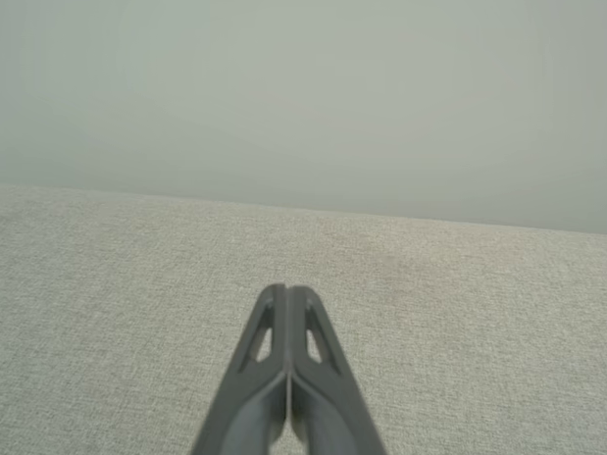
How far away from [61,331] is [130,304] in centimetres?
4.7

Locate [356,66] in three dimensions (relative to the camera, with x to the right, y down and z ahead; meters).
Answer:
(0.061, -0.191, 0.589)

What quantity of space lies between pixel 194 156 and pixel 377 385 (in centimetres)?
50.3

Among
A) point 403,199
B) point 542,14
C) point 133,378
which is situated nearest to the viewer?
point 133,378

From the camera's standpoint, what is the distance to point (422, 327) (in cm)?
31.6

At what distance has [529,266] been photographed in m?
0.395

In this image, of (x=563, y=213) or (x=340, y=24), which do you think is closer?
(x=340, y=24)

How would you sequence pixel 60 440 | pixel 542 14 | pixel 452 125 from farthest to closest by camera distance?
pixel 452 125 → pixel 542 14 → pixel 60 440

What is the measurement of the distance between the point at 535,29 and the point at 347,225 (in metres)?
0.309

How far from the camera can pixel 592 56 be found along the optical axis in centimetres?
54.4

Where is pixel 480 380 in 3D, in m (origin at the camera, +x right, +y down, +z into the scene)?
(0.100, 0.088, 0.278)

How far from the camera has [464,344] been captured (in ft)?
0.996

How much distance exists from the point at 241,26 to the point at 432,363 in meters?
0.466

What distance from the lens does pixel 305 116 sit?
2.071 feet

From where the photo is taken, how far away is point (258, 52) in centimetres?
60.1

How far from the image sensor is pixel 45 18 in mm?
625

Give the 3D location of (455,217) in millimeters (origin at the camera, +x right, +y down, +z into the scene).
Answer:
(202, -13, 666)

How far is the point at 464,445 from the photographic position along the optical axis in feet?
0.792

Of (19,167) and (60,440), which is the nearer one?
(60,440)

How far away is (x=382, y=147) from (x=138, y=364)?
1.475 ft

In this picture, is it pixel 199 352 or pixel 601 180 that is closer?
pixel 199 352

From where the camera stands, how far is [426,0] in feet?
1.780

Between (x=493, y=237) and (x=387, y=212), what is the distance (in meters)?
0.246
